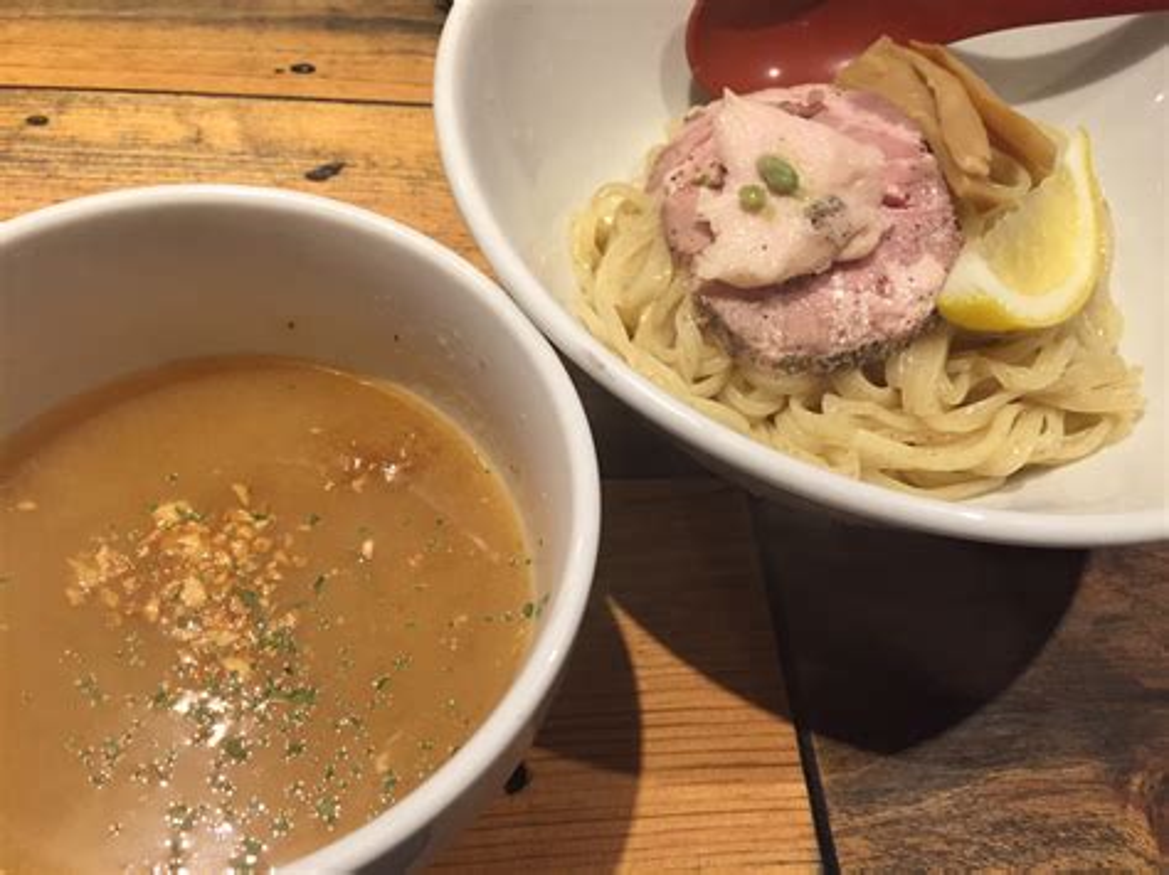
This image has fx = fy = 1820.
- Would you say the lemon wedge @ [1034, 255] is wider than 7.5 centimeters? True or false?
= False
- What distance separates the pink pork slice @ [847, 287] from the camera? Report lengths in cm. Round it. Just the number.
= 49
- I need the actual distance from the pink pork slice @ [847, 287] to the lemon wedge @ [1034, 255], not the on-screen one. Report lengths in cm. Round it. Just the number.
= 5
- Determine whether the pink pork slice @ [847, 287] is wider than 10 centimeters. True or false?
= False
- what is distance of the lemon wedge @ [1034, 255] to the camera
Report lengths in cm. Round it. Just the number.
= 49
